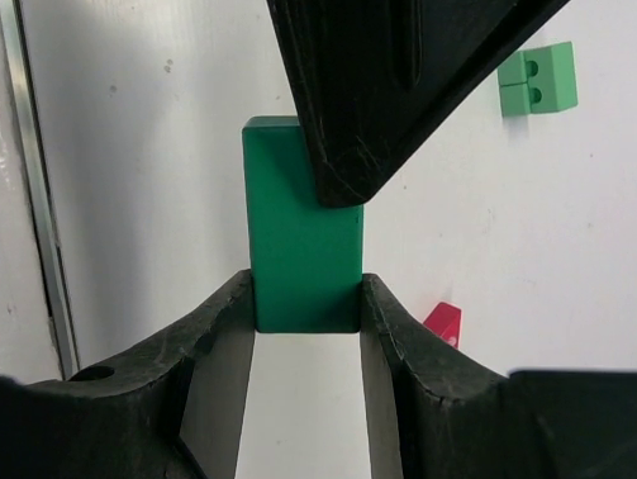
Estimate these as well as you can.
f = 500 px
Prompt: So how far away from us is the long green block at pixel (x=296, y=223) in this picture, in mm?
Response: approx. 128 millimeters

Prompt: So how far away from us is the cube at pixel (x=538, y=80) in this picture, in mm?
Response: approx. 446 millimeters

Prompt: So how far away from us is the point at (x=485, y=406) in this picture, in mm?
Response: approx. 39 millimeters

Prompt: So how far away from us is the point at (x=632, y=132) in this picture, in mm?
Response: approx. 596 millimeters

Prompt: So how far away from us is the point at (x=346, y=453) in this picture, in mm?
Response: approx. 464 millimeters

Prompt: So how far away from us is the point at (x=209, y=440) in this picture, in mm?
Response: approx. 93 millimeters

